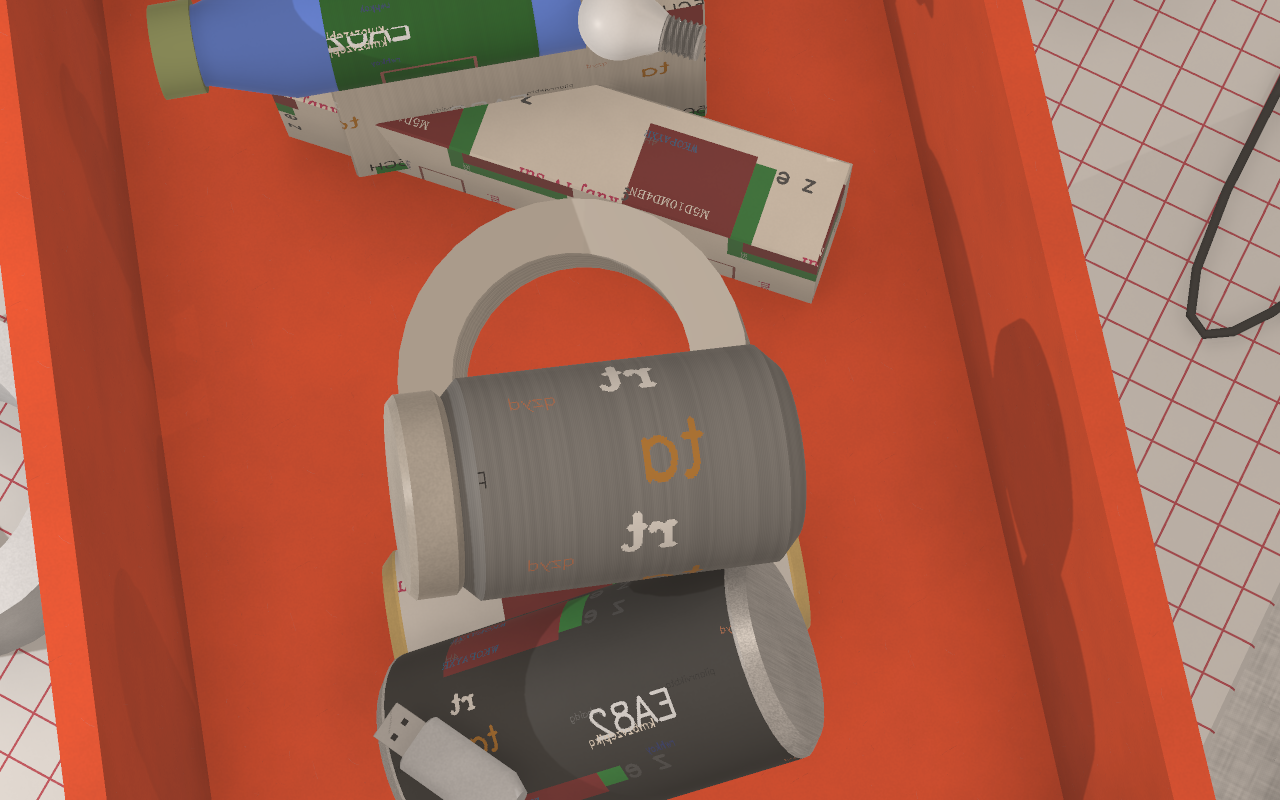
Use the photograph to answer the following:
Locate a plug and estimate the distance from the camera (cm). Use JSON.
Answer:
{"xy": [447, 759], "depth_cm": 71.6}

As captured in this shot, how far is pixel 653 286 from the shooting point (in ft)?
2.588

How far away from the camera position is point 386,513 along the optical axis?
2.783 feet

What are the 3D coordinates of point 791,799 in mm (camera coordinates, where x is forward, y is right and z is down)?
(821, 50, 133)

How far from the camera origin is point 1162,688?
2.171ft

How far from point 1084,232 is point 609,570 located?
273 millimetres

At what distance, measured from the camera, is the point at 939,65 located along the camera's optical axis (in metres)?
0.804

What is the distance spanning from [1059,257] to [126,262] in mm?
332

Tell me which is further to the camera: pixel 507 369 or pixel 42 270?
pixel 507 369

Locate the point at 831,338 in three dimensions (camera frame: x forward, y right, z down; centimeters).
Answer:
(86.2, 6.7, -2.1)

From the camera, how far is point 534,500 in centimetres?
66.8

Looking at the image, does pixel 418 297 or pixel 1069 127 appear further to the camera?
pixel 1069 127

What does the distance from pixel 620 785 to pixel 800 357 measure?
0.198 m

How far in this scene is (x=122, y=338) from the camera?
0.812m

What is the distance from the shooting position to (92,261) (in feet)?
2.567

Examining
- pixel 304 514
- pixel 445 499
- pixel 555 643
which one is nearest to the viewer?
pixel 445 499

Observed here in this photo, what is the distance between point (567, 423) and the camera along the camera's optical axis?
673 mm

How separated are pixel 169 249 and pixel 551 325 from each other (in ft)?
0.454

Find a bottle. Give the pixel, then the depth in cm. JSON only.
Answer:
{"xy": [345, 41], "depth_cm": 76.3}
